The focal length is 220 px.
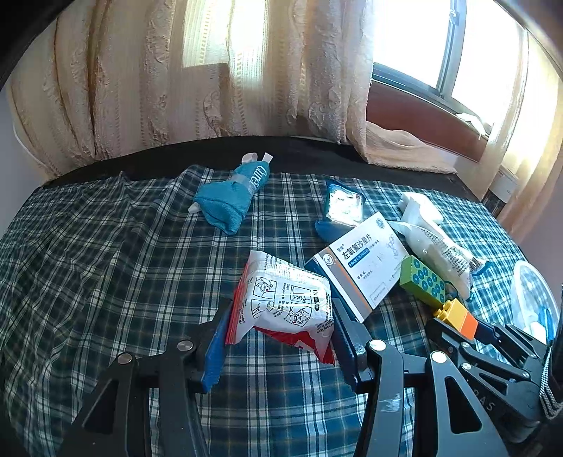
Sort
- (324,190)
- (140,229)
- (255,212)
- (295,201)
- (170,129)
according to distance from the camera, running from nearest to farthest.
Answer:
(140,229)
(255,212)
(295,201)
(324,190)
(170,129)

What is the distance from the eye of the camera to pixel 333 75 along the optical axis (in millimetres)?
229

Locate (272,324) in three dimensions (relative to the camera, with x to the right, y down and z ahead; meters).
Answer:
(-0.005, 0.036, 0.095)

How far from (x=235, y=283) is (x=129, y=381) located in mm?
134

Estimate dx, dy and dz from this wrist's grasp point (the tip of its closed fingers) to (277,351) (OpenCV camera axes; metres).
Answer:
(-0.004, 0.041, 0.017)

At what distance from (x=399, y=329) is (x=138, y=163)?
0.458m

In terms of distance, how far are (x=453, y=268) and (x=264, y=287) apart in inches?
7.68

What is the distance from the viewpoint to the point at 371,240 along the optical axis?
185 mm

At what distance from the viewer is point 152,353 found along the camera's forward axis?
13.1 centimetres

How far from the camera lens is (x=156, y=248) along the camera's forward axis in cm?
19.8

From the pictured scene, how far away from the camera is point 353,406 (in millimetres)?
119

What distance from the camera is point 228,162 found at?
0.320 meters

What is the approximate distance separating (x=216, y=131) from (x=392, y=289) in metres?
0.400

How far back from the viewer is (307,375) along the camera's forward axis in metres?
0.136

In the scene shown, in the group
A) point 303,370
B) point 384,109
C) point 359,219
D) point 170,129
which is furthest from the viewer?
point 384,109

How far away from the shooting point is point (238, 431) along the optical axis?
102 millimetres

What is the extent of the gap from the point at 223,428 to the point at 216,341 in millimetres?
86

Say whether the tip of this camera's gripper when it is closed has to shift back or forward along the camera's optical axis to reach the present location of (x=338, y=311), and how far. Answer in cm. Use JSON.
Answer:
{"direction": "back", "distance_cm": 3.2}

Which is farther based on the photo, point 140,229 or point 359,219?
point 359,219

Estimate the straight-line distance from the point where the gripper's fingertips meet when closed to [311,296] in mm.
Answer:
30

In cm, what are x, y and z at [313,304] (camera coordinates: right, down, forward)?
(1.5, 2.7, 10.2)

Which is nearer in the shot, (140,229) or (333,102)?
(140,229)

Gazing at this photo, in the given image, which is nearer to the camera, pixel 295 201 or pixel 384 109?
pixel 295 201

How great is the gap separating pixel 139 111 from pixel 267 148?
25.8 centimetres

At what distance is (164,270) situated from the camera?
0.600ft

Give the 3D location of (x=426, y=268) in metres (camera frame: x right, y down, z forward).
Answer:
(0.140, 0.021, 0.179)

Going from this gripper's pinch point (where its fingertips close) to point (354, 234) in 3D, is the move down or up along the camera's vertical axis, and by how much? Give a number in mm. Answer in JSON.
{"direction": "up", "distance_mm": 46}
